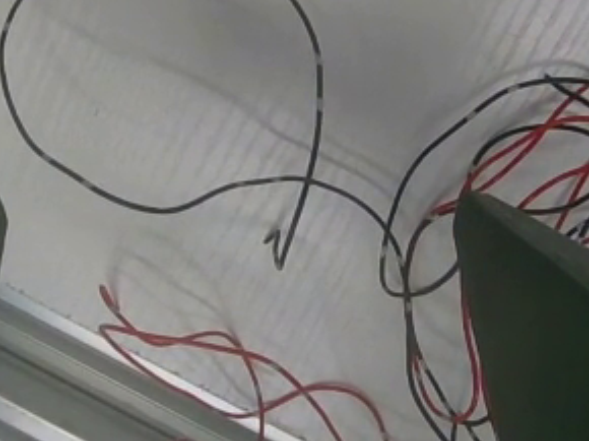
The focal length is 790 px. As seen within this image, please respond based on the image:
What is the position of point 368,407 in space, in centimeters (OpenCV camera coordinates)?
(2.4, 6.0, 27.2)

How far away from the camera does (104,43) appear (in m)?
0.236

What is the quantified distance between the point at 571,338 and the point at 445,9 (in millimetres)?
138

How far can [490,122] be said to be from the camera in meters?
0.232

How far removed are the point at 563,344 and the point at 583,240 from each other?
139 millimetres

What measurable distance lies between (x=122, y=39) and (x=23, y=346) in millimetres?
117

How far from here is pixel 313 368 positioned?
0.883 feet

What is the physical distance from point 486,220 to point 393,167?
0.341 feet

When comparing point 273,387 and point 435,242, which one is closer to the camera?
point 435,242

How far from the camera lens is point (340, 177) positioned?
9.60 inches

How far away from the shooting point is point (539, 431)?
0.389 feet

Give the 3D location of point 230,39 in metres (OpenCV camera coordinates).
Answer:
(-0.018, -0.054, 0.232)

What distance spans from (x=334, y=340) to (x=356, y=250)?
32mm

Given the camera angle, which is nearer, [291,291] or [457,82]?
[457,82]

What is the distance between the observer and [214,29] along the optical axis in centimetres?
23.1

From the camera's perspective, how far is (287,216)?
250 millimetres

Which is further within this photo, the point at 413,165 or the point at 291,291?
the point at 291,291

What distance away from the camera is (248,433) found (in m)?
0.283

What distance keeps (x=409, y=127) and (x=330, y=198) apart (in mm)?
32

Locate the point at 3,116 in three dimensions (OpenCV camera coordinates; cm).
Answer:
(-9.3, -3.3, 24.8)

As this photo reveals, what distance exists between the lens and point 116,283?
0.266 m
